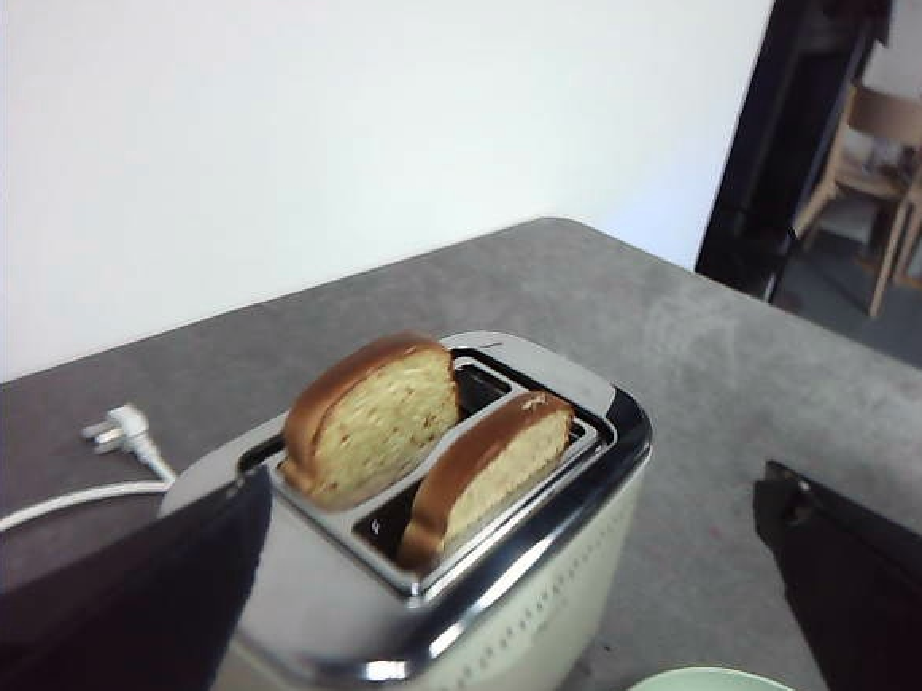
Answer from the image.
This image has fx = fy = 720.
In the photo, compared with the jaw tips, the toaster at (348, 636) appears lower.
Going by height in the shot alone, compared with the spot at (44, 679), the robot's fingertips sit higher.
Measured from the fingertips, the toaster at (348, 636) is 18.5 cm away.
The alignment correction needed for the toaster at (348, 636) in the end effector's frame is 6.5 cm left and 13.0 cm down.
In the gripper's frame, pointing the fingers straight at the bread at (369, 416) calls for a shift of 7.4 cm left and 8.8 cm down.
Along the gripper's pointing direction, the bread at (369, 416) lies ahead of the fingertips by 21.4 cm.
